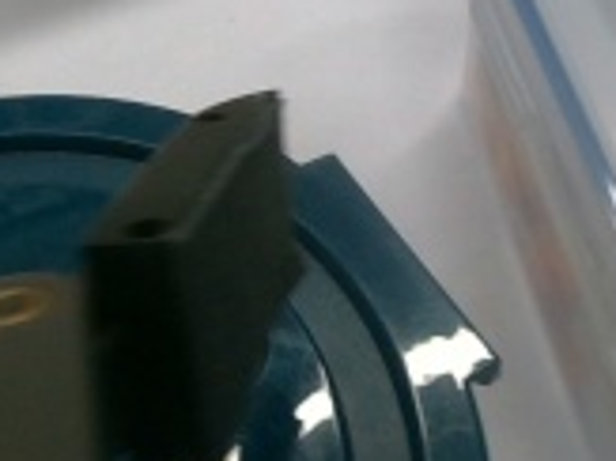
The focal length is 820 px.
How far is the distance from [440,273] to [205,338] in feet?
0.46

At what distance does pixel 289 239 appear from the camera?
0.357 ft

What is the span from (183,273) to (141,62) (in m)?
0.19

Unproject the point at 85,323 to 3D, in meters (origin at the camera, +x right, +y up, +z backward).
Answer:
(-0.018, -0.008, -0.076)

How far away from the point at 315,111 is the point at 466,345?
0.405 ft

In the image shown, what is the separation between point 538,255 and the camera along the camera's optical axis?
0.21 m

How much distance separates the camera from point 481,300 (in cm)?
21.0

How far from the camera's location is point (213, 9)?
0.889ft

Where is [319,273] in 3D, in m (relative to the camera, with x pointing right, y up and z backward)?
(0.003, -0.007, -0.145)

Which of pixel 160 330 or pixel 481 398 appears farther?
pixel 481 398

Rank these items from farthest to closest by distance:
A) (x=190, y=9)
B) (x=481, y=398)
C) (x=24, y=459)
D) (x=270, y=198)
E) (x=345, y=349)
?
(x=190, y=9)
(x=481, y=398)
(x=345, y=349)
(x=270, y=198)
(x=24, y=459)

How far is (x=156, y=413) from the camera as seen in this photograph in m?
0.08

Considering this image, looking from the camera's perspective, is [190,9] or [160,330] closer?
[160,330]

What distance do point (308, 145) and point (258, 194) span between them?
14.6cm

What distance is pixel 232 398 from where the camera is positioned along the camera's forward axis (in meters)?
0.09

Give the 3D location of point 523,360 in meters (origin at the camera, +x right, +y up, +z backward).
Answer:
(0.054, -0.033, -0.200)

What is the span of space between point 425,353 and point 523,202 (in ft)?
0.30

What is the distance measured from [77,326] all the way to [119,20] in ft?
0.69

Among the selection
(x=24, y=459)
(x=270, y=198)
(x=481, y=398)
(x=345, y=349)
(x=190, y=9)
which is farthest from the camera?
(x=190, y=9)

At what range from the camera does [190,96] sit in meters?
0.25

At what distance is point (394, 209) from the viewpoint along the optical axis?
226 millimetres

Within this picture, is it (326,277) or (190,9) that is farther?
(190,9)

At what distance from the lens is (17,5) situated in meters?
0.27
